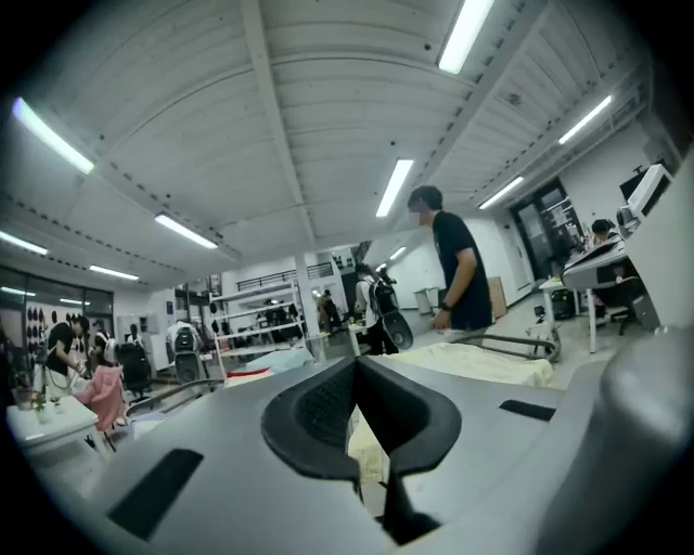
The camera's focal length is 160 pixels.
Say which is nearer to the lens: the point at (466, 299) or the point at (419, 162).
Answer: The point at (466, 299).
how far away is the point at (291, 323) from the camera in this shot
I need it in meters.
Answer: About 3.00 m.
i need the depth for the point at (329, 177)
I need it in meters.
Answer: About 2.08 m.
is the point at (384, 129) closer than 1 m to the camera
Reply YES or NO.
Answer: NO.
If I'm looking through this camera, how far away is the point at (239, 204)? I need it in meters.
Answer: About 2.04 m.
